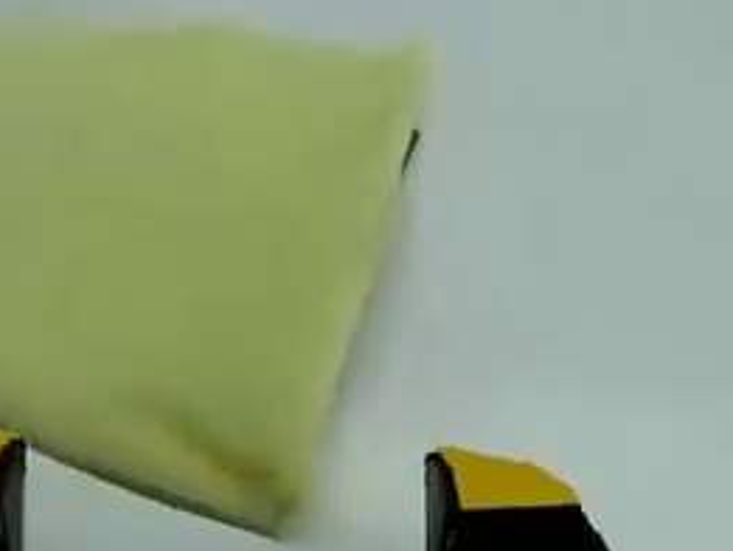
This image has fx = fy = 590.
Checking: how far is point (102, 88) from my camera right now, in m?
0.256 m

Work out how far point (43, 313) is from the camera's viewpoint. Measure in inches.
7.1 in

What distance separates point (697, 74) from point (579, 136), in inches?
4.1 in

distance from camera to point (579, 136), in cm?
24.4 cm

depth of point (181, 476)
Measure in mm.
156 mm

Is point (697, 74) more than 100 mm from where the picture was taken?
yes

